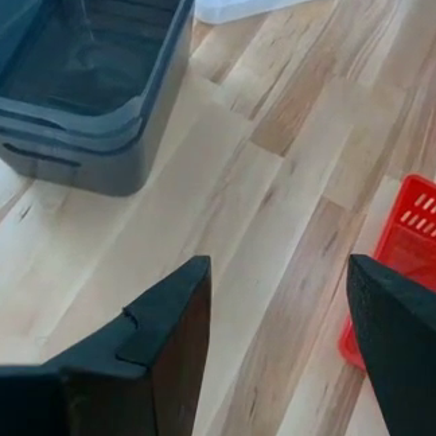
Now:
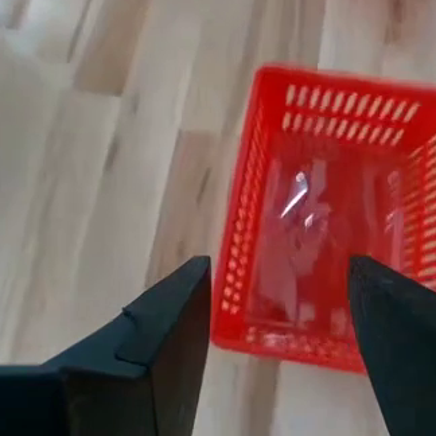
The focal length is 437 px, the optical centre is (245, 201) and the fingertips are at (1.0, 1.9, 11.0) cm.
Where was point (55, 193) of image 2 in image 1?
[219, 213]
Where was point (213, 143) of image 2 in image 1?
[344, 214]
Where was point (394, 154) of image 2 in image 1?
out of view
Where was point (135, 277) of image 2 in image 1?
[264, 296]
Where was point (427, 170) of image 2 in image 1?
out of view
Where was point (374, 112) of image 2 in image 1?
out of view
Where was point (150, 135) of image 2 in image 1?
[298, 193]
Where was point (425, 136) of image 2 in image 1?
out of view
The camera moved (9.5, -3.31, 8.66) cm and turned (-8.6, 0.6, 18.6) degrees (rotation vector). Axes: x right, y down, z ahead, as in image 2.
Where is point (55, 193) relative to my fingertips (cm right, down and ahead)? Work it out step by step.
In image 1: (219, 213)
Lens distortion: small
With the camera's turn undone = (219, 213) rotated by (8.6, -0.6, -18.6) degrees = (209, 157)
Shift in x = 209 − 55 = 154 px
Pixels from centre = 209 − 245 = -36 px
Depth = (focal length × move right − pixels from centre × move ahead) / shift = (437 × 9.5 − (-36) × 8.66) / 154 = (4151.5 − (-311.76)) / 154 = 4463.26 / 154 = 29.0 cm
Right of the camera = (x − centre x) × depth / focal length = (55 − 245) × 29.0 / 437 = -12.6 cm
Down from the camera = (y − centre y) × depth / focal length = (193 − 201) × 29.0 / 437 = -0.5 cm
Offset = (right, down, depth) − fingertips = (-12.6, -0.5, 29.0) − (1.0, 1.9, 11.0) = (-13.6, -2.4, 18.0) cm
Between the fingers? no
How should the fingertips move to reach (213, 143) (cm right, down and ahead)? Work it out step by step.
In image 1: (344, 214)
Lens distortion: small
With the camera's turn undone = (344, 214) rotated by (8.6, -0.6, -18.6) degrees = (329, 117)
Shift in x = 329 − 213 = 116 px
Pixels from centre = 329 − 245 = 84 px
Depth = (focal length × move right − pixels from centre × move ahead) / shift = (437 × 9.5 − 84 × 8.66) / 116 = (4151.5 − 727.44) / 116 = 3424.06 / 116 = 29.5 cm
Right of the camera = (x − centre x) × depth / focal length = (213 − 245) × 29.5 / 437 = -2.2 cm
Down from the camera = (y − centre y) × depth / focal length = (143 − 201) × 29.5 / 437 = -3.9 cm
Offset = (right, down, depth) − fingertips = (-2.2, -3.9, 29.5) − (1.0, 1.9, 11.0) = (-3.2, -5.8, 18.5) cm
Between the fingers? no
